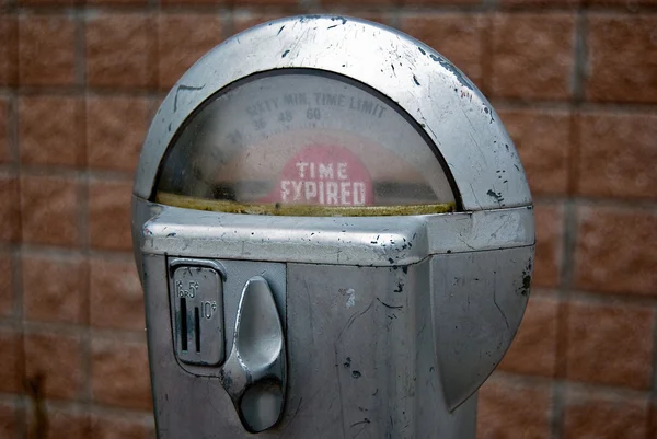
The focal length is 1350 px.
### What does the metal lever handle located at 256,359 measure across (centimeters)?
2.3cm

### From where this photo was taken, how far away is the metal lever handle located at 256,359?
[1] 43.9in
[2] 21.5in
2

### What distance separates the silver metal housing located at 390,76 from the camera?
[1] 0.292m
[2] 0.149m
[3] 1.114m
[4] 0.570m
4

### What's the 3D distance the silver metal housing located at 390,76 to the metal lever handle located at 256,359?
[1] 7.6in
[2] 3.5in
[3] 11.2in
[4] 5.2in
4

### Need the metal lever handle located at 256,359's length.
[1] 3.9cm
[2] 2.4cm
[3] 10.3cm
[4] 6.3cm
4

